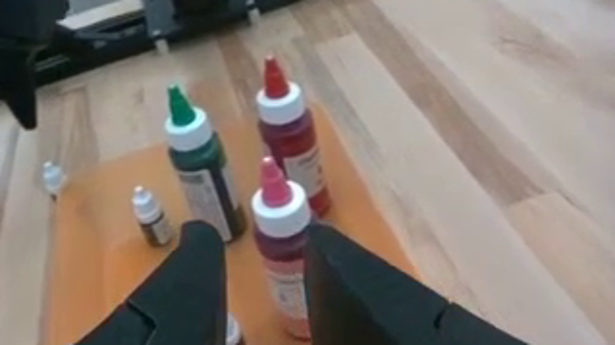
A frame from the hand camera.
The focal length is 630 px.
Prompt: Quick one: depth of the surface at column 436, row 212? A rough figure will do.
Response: ~42 centimetres

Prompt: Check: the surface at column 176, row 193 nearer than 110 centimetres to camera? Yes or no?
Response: yes

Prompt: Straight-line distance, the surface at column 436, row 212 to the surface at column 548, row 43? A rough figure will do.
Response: ~22 centimetres

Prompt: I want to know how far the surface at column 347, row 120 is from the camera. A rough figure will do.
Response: ~52 centimetres

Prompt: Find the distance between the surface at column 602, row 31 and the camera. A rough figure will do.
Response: ~55 centimetres

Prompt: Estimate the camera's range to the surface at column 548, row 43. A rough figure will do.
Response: ~55 centimetres

